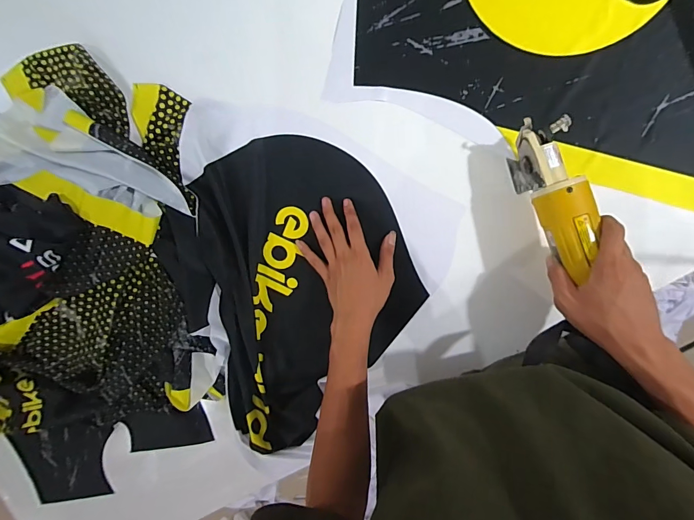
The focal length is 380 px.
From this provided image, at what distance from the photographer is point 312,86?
1.763ft

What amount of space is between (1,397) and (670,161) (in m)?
1.091

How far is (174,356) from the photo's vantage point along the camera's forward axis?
1.894ft

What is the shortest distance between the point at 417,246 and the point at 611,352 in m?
0.257

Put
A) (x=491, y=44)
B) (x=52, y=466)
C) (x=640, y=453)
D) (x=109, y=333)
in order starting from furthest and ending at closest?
(x=52, y=466)
(x=109, y=333)
(x=491, y=44)
(x=640, y=453)

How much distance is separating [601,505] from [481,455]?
7.7 cm

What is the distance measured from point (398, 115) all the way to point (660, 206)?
36.8 centimetres

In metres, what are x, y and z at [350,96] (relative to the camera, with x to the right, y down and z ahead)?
(0.005, -0.229, 0.524)

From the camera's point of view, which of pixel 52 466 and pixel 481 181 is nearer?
pixel 481 181

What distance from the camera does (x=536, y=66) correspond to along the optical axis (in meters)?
0.484

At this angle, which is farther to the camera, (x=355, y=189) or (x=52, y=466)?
(x=52, y=466)

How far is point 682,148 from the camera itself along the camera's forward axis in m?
0.483

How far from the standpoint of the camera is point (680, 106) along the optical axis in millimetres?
472

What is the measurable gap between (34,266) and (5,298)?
0.448 feet

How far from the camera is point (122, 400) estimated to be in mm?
611

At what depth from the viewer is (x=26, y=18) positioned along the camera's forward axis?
69.5cm

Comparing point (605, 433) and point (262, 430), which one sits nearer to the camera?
point (605, 433)

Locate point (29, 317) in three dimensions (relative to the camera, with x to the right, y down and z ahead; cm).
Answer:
(-48.6, 8.8, 57.5)

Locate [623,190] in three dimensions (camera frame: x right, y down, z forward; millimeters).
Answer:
(372, -94, 505)

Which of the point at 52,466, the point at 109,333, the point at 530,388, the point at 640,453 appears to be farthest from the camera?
the point at 52,466

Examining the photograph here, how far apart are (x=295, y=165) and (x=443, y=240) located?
239 mm

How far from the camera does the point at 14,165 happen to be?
59.1 cm

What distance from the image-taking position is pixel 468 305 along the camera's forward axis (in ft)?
1.781
